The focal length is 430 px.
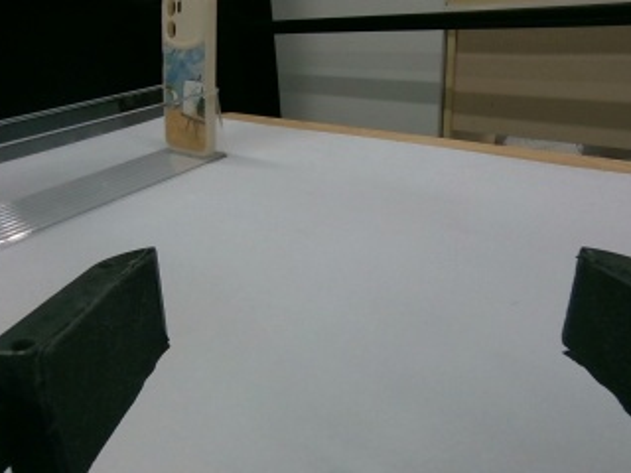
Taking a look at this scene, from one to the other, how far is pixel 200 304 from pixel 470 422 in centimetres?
15.6

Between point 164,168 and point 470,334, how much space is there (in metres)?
0.340

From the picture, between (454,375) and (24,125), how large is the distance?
0.409 m

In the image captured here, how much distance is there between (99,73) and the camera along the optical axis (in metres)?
1.256

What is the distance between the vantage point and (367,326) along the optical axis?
223 millimetres

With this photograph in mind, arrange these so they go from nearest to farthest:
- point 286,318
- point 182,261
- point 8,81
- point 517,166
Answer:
point 286,318
point 182,261
point 517,166
point 8,81

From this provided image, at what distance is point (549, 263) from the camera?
256 millimetres

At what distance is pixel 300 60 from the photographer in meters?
1.737

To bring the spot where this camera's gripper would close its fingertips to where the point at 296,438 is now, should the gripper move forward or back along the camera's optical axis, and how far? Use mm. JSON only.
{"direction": "forward", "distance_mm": 57}

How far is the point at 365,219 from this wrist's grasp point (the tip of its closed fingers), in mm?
214

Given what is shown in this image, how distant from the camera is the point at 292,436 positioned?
17.0cm

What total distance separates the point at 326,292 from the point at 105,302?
0.183m

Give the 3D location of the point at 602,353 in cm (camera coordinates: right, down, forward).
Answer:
(5.8, 2.4, 8.5)

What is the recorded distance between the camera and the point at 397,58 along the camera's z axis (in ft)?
4.890

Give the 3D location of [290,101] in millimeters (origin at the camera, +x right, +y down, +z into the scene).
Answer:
(-106, -586, 1861)

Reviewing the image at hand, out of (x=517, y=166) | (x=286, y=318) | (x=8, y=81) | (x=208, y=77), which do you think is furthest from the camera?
(x=8, y=81)

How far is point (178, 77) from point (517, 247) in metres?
0.378

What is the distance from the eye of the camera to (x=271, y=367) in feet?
0.666

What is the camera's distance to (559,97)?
128.5 centimetres

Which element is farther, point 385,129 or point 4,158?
point 385,129

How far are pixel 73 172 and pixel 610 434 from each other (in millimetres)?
402

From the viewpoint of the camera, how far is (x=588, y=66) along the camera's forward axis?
3.942 feet

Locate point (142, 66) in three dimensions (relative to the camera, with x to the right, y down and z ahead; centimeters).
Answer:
(-54.2, -53.7, 135.4)

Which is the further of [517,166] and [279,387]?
[517,166]

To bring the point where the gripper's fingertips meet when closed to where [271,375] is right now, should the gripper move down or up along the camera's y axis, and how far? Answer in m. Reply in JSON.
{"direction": "down", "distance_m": 0.058}

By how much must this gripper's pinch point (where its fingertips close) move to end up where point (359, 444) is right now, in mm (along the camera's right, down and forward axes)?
(6, 74, 52)

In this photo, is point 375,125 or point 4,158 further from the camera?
point 375,125
